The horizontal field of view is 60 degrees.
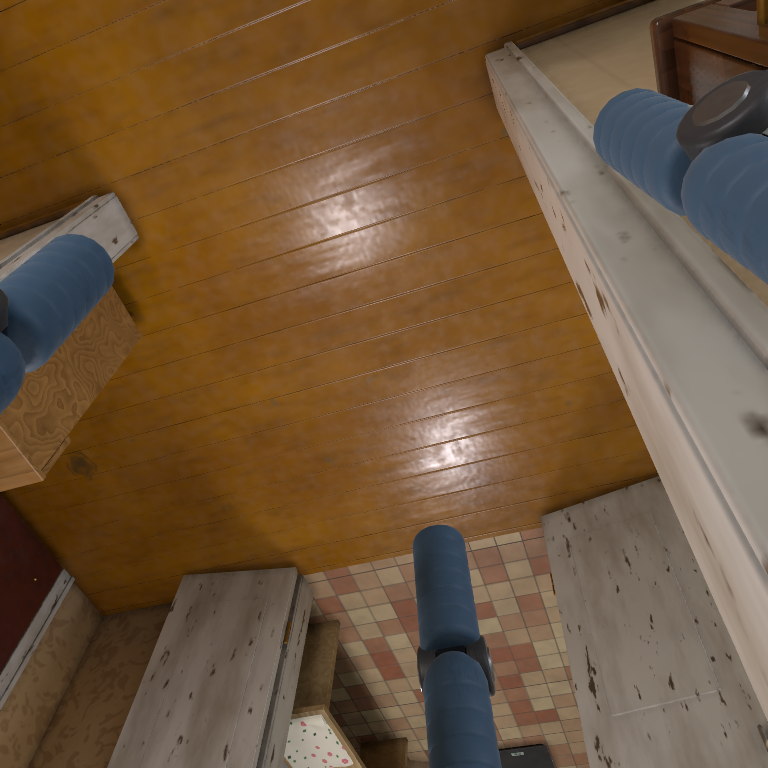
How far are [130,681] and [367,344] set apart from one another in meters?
1.620

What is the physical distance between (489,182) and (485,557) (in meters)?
1.452

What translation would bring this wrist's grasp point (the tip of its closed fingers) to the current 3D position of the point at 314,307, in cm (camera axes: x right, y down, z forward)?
(-21.3, -22.4, 189.0)

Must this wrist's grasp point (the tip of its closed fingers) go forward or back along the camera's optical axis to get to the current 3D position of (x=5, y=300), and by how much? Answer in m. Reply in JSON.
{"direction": "back", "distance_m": 0.048}

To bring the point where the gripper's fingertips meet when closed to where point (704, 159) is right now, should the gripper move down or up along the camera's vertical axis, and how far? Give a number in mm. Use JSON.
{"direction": "up", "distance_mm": 21}

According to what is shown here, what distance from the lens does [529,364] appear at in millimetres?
2121

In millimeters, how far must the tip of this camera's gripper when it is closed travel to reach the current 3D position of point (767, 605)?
220

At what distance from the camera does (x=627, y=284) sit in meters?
0.490

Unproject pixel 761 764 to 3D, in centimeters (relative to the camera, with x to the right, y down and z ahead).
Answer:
(85.4, 86.0, 151.2)

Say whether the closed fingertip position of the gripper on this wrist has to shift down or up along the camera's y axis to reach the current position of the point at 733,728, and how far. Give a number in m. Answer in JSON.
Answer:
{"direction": "down", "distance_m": 0.834}

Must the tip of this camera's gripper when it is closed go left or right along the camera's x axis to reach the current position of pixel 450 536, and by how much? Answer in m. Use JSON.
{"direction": "right", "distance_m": 0.020}

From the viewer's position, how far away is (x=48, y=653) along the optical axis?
259.7cm

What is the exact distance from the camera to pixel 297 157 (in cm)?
181.4

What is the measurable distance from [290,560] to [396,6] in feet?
6.470

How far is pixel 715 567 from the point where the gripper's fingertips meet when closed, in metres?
0.298

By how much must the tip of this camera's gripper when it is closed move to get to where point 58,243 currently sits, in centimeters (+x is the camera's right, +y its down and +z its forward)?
(-6.9, -1.9, -2.3)

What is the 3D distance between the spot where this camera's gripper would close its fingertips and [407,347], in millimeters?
1951

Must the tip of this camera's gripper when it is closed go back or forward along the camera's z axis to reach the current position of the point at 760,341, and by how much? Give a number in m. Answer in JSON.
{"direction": "forward", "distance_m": 0.205}

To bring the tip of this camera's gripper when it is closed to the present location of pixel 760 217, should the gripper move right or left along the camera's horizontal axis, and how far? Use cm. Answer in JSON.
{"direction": "right", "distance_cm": 4.7}

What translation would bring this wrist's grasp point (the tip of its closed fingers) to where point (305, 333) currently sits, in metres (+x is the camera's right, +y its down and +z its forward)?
(-0.247, -0.148, 1.941)
